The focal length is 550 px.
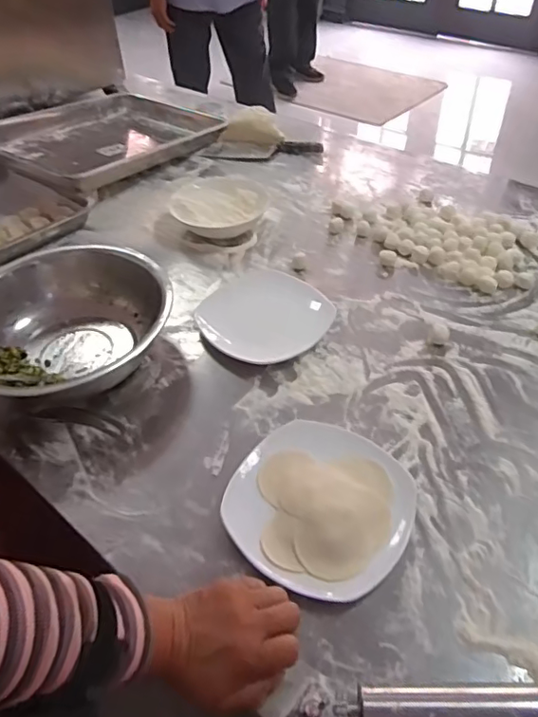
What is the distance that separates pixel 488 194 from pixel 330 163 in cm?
32.1

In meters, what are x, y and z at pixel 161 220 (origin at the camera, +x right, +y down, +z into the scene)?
(-0.195, -0.253, 0.980)

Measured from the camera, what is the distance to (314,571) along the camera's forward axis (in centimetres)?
52.8

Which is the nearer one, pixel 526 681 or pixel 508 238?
pixel 526 681

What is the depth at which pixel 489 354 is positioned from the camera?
0.742 metres

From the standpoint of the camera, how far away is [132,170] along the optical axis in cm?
106.9

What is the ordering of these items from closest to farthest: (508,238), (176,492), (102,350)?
(176,492), (102,350), (508,238)

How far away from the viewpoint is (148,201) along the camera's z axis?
1.034m

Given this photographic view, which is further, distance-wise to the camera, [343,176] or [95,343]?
[343,176]

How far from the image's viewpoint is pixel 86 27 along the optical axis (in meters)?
1.233

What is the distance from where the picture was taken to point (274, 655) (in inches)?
18.01

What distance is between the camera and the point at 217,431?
2.162 ft

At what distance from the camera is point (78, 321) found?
795 mm

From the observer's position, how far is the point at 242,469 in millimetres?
599

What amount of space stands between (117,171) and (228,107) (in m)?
0.500

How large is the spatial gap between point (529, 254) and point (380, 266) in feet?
0.832

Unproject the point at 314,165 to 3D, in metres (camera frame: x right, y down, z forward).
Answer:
(0.098, -0.415, 1.145)

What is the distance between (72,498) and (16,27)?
1.068 m

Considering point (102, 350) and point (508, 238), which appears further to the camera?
point (508, 238)

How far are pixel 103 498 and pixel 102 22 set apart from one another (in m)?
1.170

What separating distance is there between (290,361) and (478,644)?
0.369 m

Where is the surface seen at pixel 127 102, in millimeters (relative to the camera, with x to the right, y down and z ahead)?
(-351, -637, 1315)

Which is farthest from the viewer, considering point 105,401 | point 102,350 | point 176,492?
point 102,350
